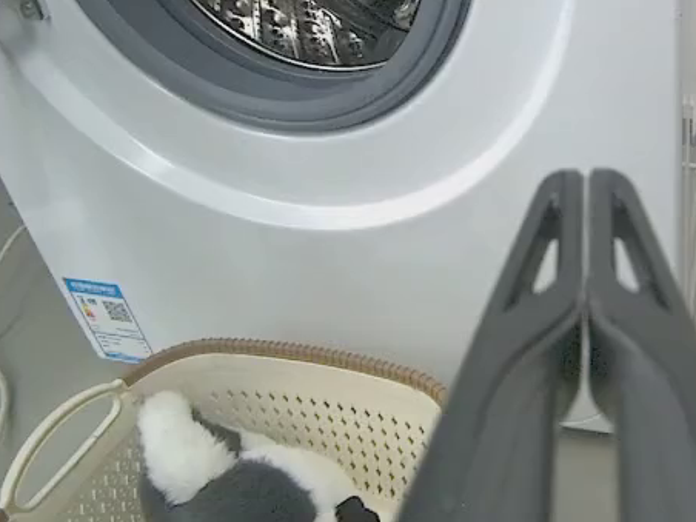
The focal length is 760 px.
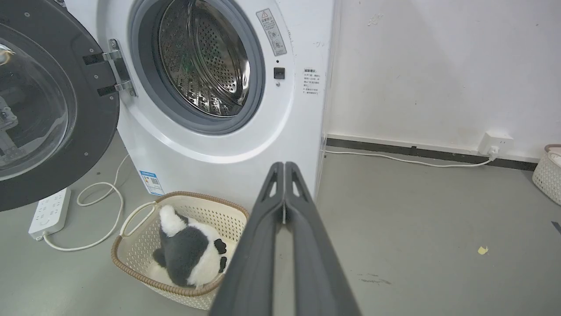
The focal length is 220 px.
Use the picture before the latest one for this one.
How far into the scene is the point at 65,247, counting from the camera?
0.815 metres, roughly.
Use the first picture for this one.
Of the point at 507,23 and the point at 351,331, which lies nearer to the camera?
The point at 507,23 is the nearer one.
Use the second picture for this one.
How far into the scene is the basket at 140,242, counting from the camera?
Looks like 0.561 metres.
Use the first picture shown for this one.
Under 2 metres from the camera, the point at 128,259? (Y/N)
Y.
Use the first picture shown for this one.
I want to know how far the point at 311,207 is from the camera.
It's roughly 0.654 metres from the lens.
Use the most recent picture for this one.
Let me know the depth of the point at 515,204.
About 0.742 metres from the camera.
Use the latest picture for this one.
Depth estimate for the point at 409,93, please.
Estimated at 0.865 metres.
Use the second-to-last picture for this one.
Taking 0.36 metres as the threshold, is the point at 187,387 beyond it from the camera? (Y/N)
Y.
